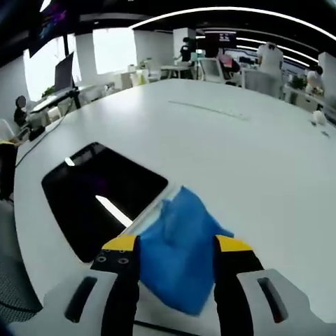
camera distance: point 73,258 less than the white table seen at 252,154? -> yes
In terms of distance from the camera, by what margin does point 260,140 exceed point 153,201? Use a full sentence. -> Seen from the camera, point 260,140 lies further off than point 153,201 by about 11 cm.
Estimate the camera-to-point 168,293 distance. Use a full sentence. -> Seen from the camera, point 168,293 lies at a depth of 9 cm.
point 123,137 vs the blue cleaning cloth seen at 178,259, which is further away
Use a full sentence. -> When point 123,137 and the blue cleaning cloth seen at 178,259 are compared by camera distance, the farther is point 123,137.
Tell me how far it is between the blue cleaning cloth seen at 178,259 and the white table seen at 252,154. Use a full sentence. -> Between the blue cleaning cloth seen at 178,259 and the white table seen at 252,154, the distance is 23 cm.
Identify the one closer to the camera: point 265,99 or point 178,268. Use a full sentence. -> In the comparison between point 265,99 and point 178,268, the closer to the camera is point 178,268.
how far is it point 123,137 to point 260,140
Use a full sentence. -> In the real scene, point 123,137 and point 260,140 are separated by 32 cm, point to point.
